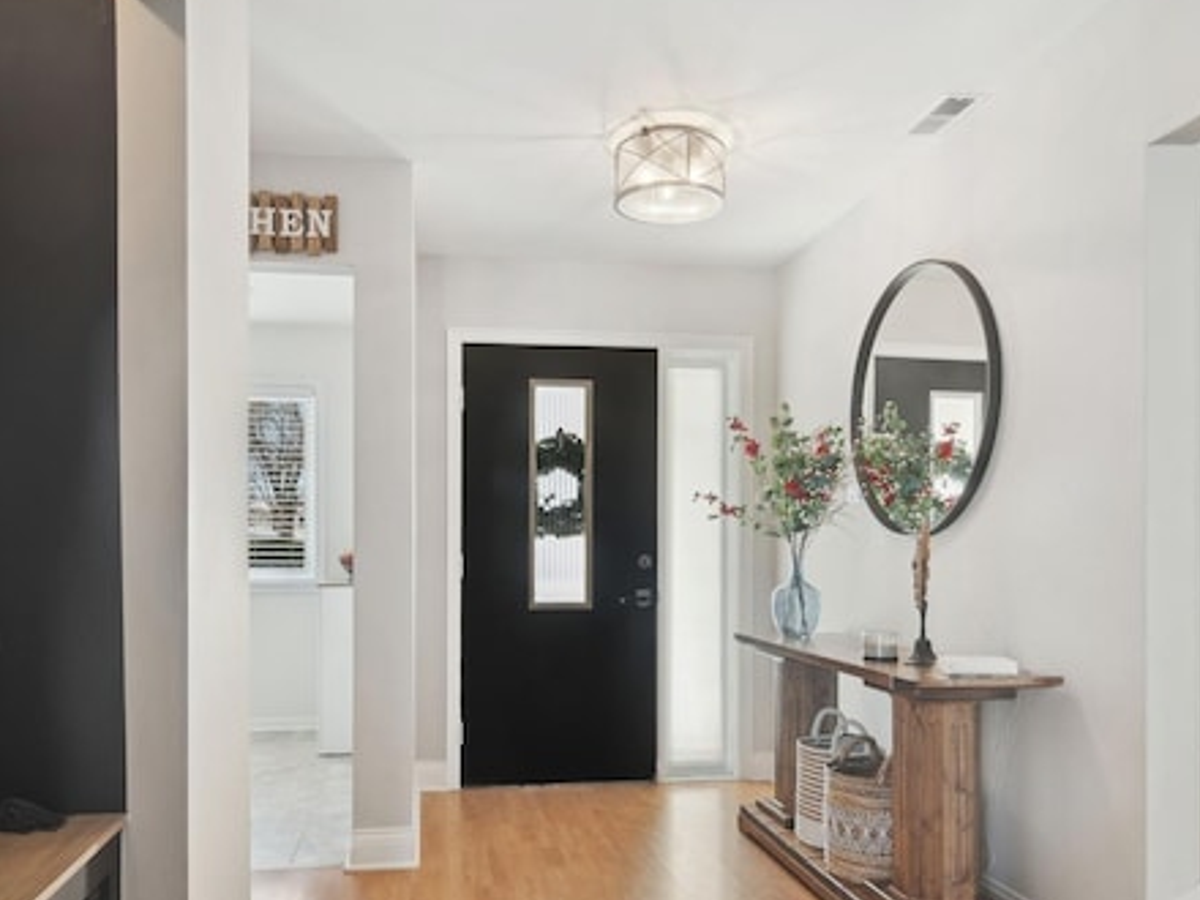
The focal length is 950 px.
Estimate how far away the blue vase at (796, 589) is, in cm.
368.2
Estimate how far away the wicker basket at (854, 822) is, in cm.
296.3
